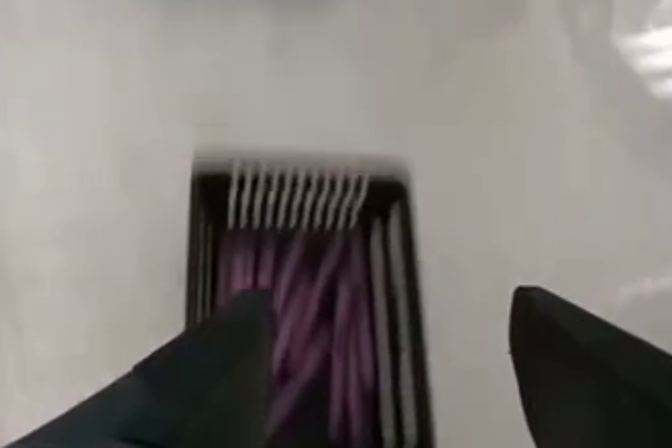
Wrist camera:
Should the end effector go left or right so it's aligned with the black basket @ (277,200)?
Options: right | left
left
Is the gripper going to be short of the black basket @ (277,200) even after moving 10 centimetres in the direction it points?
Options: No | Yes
Yes
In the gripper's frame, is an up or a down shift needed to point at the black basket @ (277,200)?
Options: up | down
down
